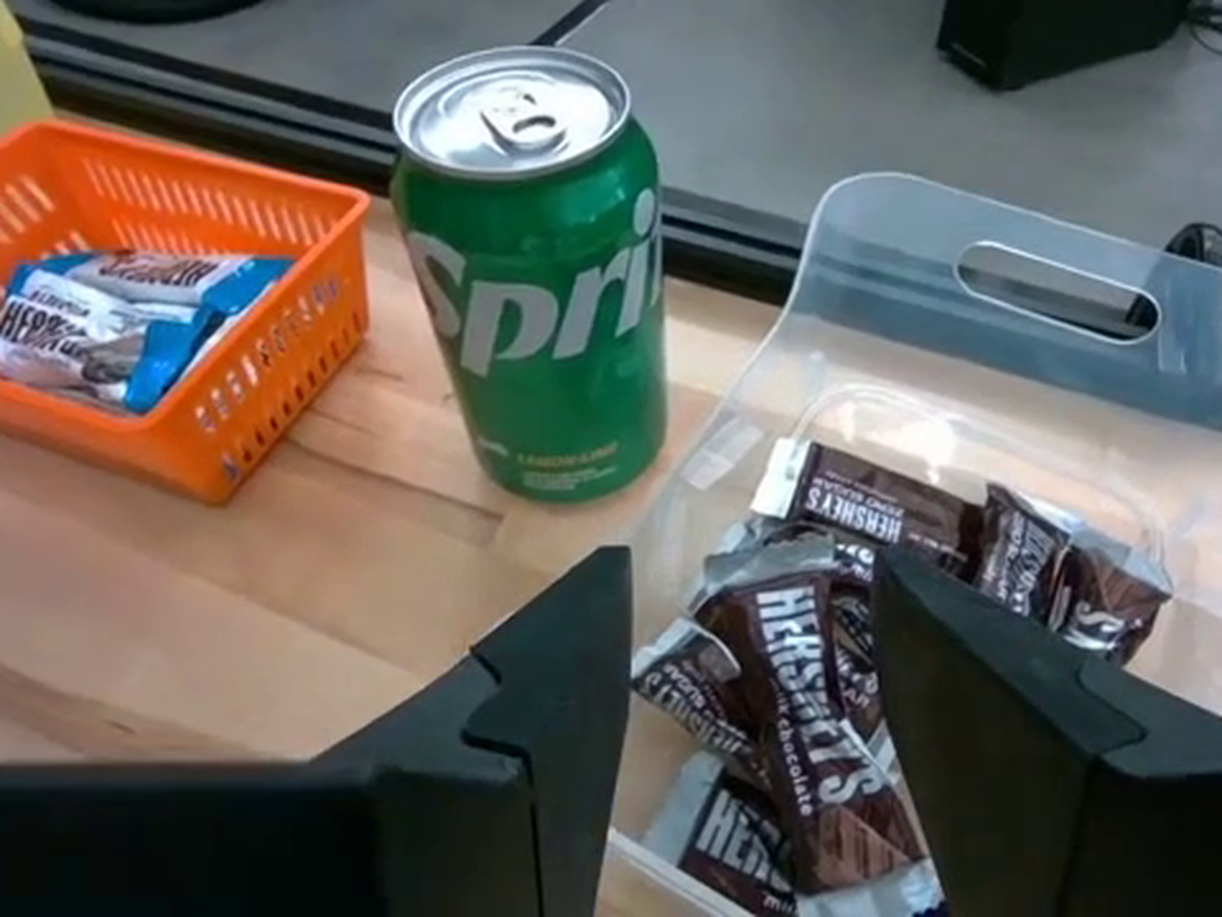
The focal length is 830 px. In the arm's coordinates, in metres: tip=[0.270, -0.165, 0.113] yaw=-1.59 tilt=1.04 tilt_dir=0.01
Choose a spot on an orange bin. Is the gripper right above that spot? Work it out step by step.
Orange bin: pixel (72, 189)
Spot straight below the gripper: (762, 828)
Error right in the picture ≈ -0.255 m
Error up in the picture ≈ 0.225 m
Picture right, in the arm's axes = (cos(yaw), sin(yaw)) = (cos(-1.59), sin(-1.59)) = (-0.019, -1.000)
Picture up, in the arm's axes = (-sin(yaw), cos(yaw)) = (1.000, -0.019)
Move = error right × picture right + error up × picture up = -0.255 × (-0.019, -1.000) + 0.225 × (1.000, -0.019) = (0.230, 0.251) m
Goal = tip + move = (0.270, -0.165) + (0.230, 0.251) = (0.500, 0.086) m
Distance to move = √(0.230² + 0.251²) = 0.340 m
Lined up (within 0.02 m)? 0.340 ≥ 0.02, so no
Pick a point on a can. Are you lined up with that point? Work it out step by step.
Can: pixel (525, 179)
Spot straight below the gripper: (762, 828)
Error right in the picture ≈ -0.047 m
Error up in the picture ≈ 0.102 m
Picture right, in the arm's axes = (cos(yaw), sin(yaw)) = (cos(-1.59), sin(-1.59)) = (-0.019, -1.000)
Picture up, in the arm's axes = (-sin(yaw), cos(yaw)) = (1.000, -0.019)
Move = error right × picture right + error up × picture up = -0.047 × (-0.019, -1.000) + 0.102 × (1.000, -0.019) = (0.103, 0.045) m
Goal = tip + move = (0.270, -0.165) + (0.103, 0.045) = (0.373, -0.120) m
Distance to move = √(0.103² + 0.045²) = 0.112 m
Lined up (within 0.02 m)? 0.112 ≥ 0.02, so no
